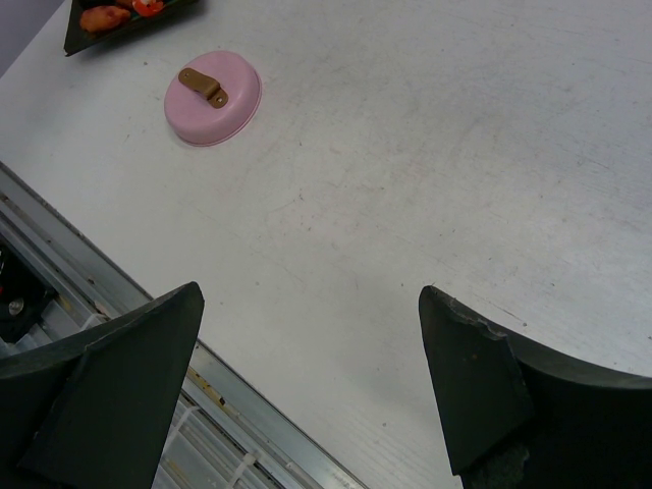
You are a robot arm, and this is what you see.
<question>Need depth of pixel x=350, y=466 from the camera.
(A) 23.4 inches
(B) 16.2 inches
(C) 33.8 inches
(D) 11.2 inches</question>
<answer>(D) 11.2 inches</answer>
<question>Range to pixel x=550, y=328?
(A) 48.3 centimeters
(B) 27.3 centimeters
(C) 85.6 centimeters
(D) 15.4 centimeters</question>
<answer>(B) 27.3 centimeters</answer>
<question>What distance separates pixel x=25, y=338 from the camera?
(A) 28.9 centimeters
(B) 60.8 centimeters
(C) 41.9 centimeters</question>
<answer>(C) 41.9 centimeters</answer>
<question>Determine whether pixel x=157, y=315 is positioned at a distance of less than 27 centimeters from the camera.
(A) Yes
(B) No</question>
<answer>(A) Yes</answer>
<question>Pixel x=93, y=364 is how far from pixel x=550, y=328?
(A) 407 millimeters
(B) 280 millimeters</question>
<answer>(B) 280 millimeters</answer>
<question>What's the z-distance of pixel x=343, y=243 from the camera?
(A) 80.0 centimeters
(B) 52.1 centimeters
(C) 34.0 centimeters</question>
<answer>(C) 34.0 centimeters</answer>
